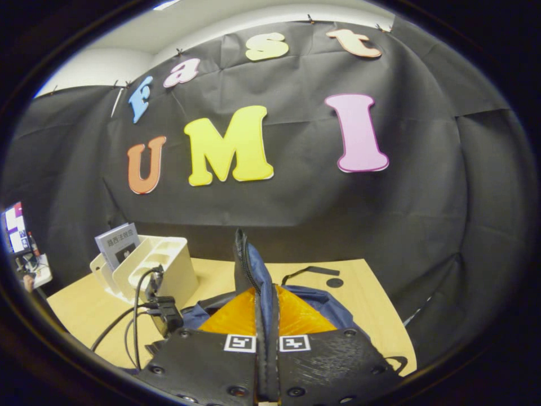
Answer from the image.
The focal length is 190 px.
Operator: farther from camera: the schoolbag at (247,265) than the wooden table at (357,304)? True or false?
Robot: False.
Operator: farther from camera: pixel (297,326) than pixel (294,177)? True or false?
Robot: False.
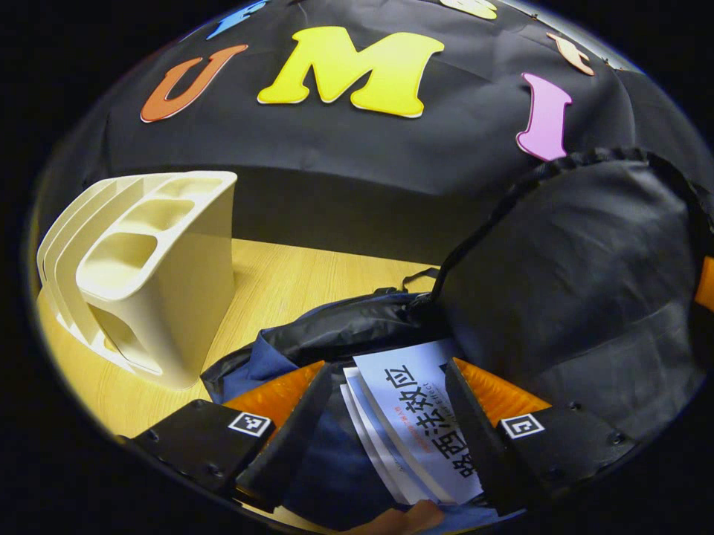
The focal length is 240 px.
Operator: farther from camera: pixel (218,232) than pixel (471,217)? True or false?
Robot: False.
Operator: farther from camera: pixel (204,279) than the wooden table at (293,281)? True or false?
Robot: False.
